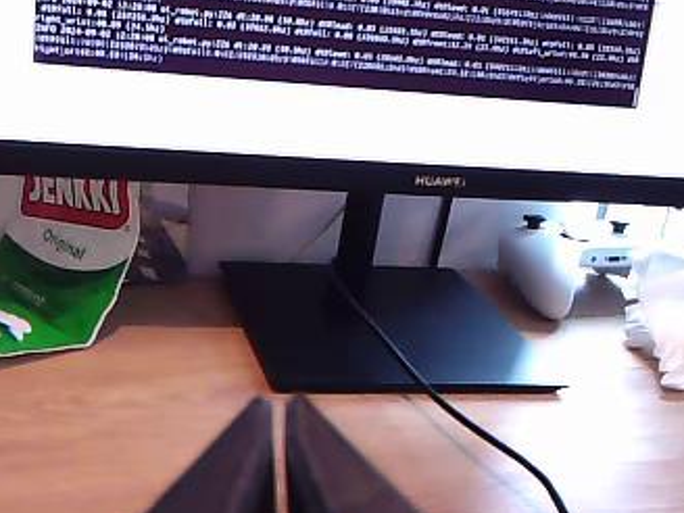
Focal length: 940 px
> Check: point (551, 505) nearer than 20cm to camera? Reply YES or NO.
NO
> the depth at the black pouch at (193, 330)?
not visible
> Locate the wide black-framed monitor with one point.
(424, 184)
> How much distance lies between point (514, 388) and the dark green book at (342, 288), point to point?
not in this picture
